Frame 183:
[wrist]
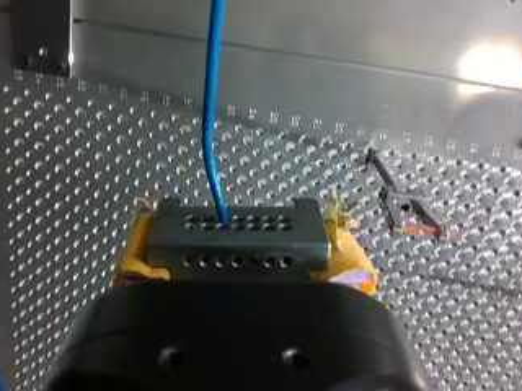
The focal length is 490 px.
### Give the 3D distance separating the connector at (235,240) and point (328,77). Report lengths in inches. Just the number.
13.5

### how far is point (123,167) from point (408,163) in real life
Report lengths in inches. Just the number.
10.7

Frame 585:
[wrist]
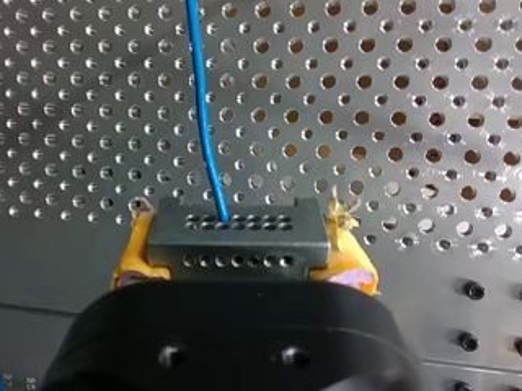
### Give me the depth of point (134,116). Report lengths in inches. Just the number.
12.6

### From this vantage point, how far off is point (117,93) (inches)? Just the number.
12.5

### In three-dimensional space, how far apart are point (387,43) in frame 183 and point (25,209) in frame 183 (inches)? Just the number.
15.1

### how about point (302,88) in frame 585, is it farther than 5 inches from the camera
yes

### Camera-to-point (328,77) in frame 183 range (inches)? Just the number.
17.2

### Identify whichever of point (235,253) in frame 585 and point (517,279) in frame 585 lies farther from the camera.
point (517,279) in frame 585

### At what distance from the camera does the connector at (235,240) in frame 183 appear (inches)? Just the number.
4.8

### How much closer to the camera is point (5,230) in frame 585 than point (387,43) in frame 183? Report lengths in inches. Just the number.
3.3

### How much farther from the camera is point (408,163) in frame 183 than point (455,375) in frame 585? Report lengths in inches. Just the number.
6.6

